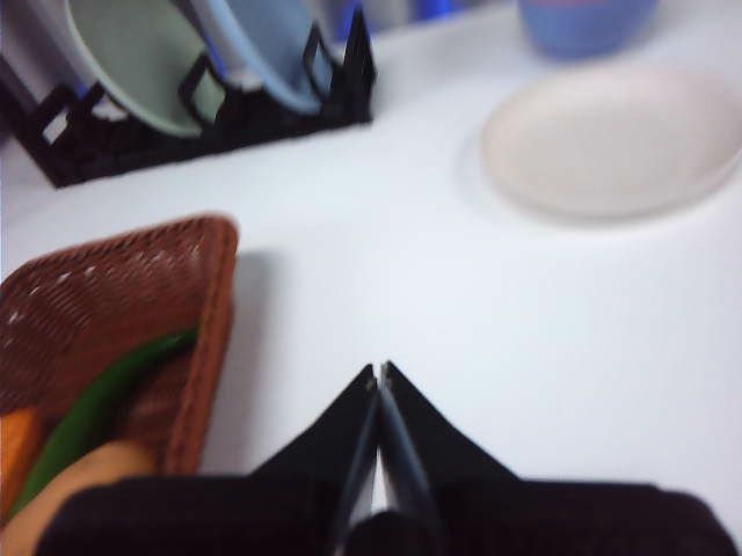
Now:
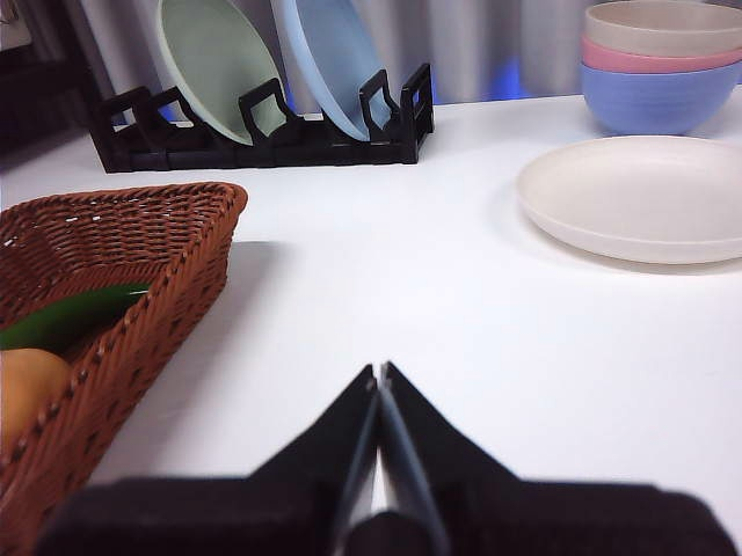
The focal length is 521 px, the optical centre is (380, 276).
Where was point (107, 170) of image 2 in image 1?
[55, 186]
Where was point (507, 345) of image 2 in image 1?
[509, 323]
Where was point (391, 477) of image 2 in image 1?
on the gripper
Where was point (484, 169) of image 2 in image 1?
[439, 120]
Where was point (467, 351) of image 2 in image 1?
[476, 336]
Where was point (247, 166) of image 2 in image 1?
[199, 154]
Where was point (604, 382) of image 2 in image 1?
[597, 345]
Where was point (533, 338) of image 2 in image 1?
[530, 311]
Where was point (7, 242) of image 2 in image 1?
[13, 316]
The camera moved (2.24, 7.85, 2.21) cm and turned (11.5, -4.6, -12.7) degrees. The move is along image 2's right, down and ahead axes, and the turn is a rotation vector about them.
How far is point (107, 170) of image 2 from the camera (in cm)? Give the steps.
Match in image 1: (55, 186)
Lens distortion: small
With the camera's turn undone = (55, 186) rotated by (-11.5, 4.6, 12.7) degrees = (132, 232)
Shift in y = 232 - 170 = 62 px
Pixels from centre = 232 - 276 = -44 px
Depth = (focal length * move down - pixels from centre * move ahead) / shift = (521 * 7.85 - (-44) * 2.21) / 62 = (4089.85 - (-97.24)) / 62 = 4187.09 / 62 = 67.5 cm
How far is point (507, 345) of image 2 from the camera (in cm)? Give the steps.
Match in image 1: (509, 323)
Lens distortion: small
With the camera's turn undone = (509, 323) rotated by (-11.5, 4.6, 12.7) degrees = (535, 468)
Shift in y = 468 - 345 = 123 px
Pixels from centre = 468 - 276 = 192 px
Depth = (focal length * move down - pixels from centre * move ahead) / shift = (521 * 7.85 - 192 * 2.21) / 123 = (4089.85 - 424.32) / 123 = 3665.53 / 123 = 29.8 cm
